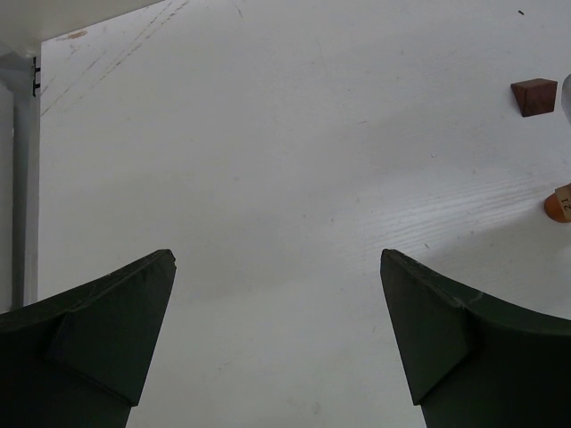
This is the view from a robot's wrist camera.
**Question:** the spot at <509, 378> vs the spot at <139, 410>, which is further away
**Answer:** The spot at <139, 410> is more distant.

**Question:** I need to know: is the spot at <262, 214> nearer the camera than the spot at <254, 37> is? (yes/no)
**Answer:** Yes.

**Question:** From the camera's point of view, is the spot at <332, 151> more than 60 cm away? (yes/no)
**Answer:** No.

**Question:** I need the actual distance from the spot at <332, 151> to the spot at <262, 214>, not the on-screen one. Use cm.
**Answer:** I'd say 10.0 cm.

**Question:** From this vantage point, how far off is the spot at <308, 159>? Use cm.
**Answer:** The depth is 37.5 cm.

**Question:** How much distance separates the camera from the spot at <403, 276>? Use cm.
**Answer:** 12.1 cm or so.

